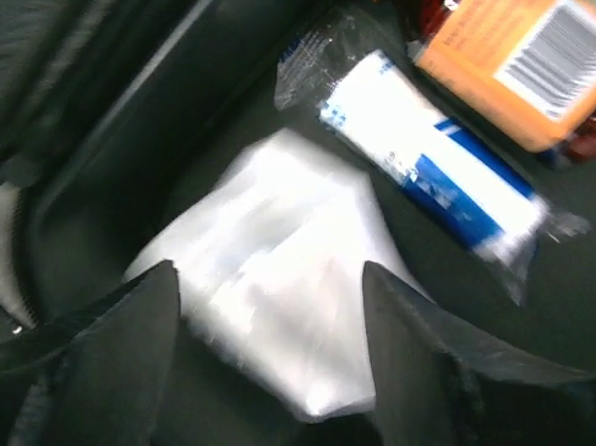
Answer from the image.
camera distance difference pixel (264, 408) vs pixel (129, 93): 7.8 centimeters
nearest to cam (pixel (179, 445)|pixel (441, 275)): pixel (179, 445)
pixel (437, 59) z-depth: 14.9 centimeters
